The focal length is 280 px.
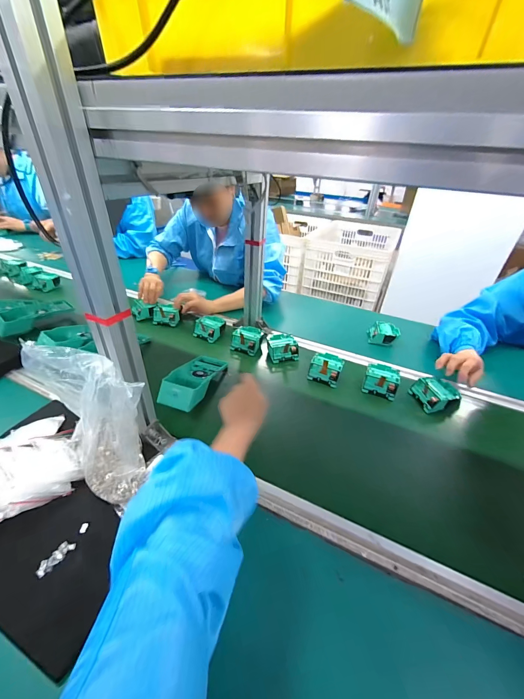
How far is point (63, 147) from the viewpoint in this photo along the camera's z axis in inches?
10.39

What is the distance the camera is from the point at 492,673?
298 millimetres

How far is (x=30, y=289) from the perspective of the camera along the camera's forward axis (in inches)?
39.94

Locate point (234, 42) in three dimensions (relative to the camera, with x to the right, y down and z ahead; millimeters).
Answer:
(-26, -284, 260)

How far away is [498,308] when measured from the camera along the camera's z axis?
2.541 feet

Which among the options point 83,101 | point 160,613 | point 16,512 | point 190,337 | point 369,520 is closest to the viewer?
point 160,613

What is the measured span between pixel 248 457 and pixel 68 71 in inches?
27.67

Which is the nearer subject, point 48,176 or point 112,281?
point 48,176

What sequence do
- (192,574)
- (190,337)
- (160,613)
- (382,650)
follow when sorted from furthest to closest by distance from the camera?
(190,337)
(382,650)
(192,574)
(160,613)

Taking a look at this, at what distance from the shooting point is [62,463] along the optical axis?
16.77 inches

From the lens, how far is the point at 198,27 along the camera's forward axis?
260 millimetres

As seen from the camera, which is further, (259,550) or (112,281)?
(259,550)

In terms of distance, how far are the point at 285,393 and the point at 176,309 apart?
16.53 inches

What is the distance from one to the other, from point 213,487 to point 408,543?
0.46 meters

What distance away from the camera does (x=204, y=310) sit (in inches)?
34.66

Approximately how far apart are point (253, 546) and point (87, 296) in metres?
0.40

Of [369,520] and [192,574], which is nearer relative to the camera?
[192,574]

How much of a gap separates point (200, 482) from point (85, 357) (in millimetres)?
216

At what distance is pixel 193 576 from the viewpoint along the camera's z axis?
232 mm

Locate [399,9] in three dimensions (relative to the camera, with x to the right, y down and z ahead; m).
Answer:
(0.097, -0.241, 0.199)

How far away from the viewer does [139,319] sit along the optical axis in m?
0.86

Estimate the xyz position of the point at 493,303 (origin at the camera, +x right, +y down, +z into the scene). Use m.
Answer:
(0.636, -0.125, 0.771)

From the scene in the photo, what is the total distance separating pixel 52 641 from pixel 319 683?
296 millimetres
